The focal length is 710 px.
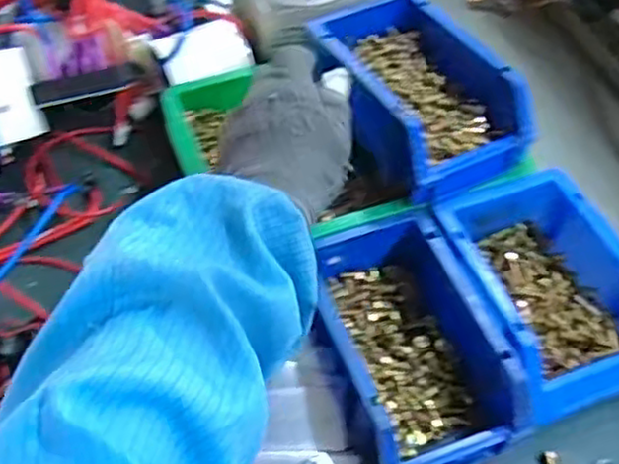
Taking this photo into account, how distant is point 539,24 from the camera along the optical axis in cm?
76.2

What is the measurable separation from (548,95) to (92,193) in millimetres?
443

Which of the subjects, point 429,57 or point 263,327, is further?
point 429,57

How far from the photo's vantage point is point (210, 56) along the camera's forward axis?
0.591 metres

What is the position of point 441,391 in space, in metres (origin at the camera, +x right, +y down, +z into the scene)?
(0.088, 0.107, 0.486)

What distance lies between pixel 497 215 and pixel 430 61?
13.3 centimetres

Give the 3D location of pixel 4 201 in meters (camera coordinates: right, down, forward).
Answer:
(-0.252, -0.025, 0.567)

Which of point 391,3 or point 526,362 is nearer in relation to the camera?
point 526,362

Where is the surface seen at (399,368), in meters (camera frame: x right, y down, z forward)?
(0.061, 0.094, 0.493)

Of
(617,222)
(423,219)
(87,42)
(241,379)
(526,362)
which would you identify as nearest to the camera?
(241,379)

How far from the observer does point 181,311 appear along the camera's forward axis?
12.74 inches

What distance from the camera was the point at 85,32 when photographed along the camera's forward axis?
56.1 cm

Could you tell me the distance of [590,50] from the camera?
732mm

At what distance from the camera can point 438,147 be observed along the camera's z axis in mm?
519

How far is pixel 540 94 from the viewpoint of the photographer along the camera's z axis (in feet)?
2.340

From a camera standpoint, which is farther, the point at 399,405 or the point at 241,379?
the point at 399,405

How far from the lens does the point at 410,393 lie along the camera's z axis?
48.4cm

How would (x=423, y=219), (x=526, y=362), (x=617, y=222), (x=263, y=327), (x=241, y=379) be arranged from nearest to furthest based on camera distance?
(x=241, y=379) < (x=263, y=327) < (x=526, y=362) < (x=423, y=219) < (x=617, y=222)

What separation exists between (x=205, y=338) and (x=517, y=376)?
216mm

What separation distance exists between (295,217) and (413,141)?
0.143 m

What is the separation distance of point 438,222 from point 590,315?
124 mm

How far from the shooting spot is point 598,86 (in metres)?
0.717

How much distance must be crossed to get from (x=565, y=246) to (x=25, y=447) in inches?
16.24
